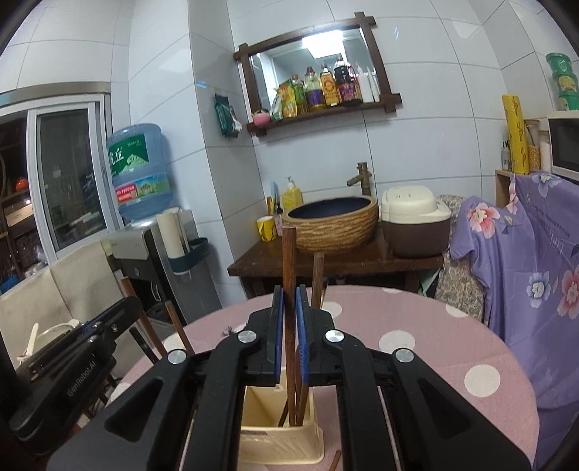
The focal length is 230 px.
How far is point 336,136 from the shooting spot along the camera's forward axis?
100.5cm

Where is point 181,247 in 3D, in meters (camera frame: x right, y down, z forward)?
(-0.387, 0.043, 0.751)

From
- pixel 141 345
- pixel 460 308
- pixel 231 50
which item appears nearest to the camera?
pixel 141 345

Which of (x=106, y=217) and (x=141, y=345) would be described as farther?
(x=106, y=217)

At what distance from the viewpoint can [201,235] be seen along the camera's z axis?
3.134 ft

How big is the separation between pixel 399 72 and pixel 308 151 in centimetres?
63.5

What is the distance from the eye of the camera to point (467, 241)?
524mm

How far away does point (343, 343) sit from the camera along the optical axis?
0.074 m

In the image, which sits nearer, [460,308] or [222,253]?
[460,308]

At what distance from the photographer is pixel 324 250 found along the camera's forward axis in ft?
2.554

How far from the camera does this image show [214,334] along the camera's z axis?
0.487 metres

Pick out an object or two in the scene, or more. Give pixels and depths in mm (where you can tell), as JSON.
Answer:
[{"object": "brown chopstick", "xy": [289, 254], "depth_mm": 114}, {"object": "purple floral cloth", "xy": [529, 254]}]

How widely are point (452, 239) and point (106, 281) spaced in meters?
1.370

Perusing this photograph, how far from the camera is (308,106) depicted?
929 millimetres

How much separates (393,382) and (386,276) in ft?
2.387

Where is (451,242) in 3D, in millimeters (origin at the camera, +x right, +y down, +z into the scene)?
(508, 24, 581)

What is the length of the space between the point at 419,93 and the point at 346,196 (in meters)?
0.648

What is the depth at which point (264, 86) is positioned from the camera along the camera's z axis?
1.021 meters
